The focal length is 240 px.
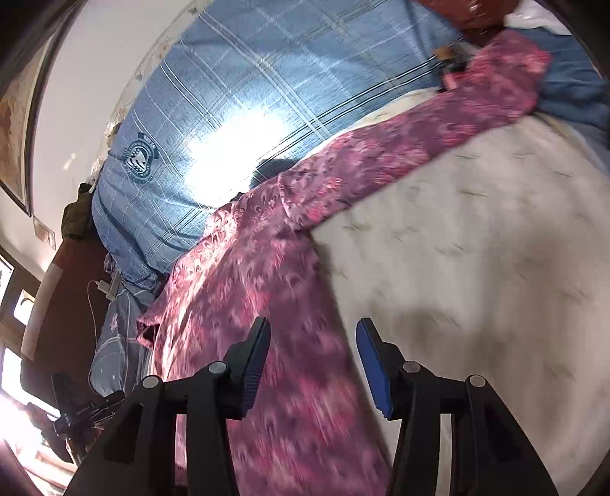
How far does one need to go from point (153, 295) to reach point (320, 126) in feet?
2.383

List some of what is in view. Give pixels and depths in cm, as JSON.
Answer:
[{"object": "cream cushion", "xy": [477, 268], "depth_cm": 12.7}]

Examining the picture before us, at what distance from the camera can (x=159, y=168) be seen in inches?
18.43

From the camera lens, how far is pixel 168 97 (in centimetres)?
36.1

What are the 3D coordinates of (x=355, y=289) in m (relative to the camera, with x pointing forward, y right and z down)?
(0.189, 0.041, 0.026)

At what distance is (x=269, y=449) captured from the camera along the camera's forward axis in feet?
0.498

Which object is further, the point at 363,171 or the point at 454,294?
the point at 363,171

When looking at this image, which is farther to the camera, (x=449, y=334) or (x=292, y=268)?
(x=292, y=268)

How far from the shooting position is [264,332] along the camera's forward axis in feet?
0.354

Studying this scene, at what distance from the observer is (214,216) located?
450 millimetres

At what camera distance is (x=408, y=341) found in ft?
0.459

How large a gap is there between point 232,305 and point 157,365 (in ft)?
0.837

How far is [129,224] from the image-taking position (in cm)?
59.4

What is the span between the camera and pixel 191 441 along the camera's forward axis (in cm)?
4.2

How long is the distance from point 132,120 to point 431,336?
28.38 inches

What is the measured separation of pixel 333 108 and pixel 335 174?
15.0 cm

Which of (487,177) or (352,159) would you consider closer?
(487,177)

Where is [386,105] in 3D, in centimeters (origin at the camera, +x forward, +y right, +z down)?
(30.8, 13.2, -24.9)
